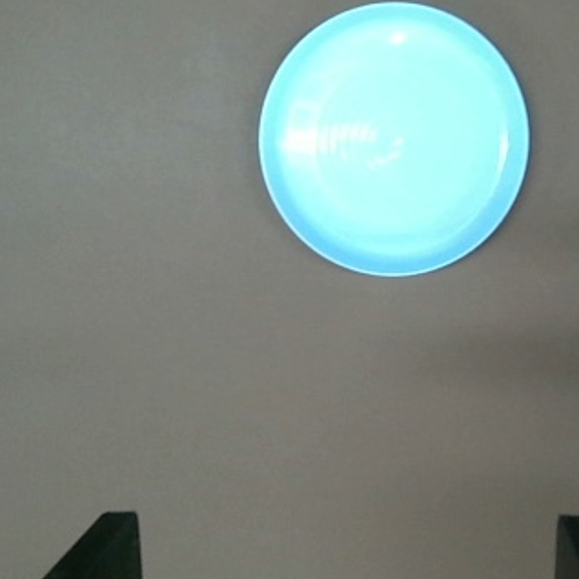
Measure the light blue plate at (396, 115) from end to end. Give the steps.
Real span ≈ 18.5 cm
Edge pixels: (298, 43), (489, 234)
Span in pixels = √((489 - 298)² + (234 - 43)²) = 270 px
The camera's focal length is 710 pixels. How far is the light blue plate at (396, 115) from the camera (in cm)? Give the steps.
Depth = focal length · real span / span in pixels = 710 · 18.5 / 270 = 48.6 cm
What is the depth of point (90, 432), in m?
0.552
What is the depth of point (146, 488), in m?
0.556
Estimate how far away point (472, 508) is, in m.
0.543
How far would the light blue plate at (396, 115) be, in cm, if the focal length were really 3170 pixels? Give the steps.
Depth = focal length · real span / span in pixels = 3170 · 18.5 / 270 = 217.2 cm
